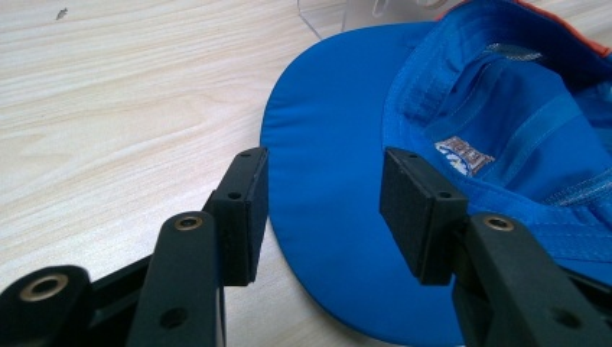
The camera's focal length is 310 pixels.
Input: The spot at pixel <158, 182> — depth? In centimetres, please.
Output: 16.6
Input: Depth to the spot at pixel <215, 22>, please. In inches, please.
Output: 9.7
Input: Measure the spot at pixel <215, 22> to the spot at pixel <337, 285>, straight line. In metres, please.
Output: 0.218
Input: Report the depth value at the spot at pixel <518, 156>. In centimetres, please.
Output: 15.9
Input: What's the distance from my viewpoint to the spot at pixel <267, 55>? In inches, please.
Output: 9.0
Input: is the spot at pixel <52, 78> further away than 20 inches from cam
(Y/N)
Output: N
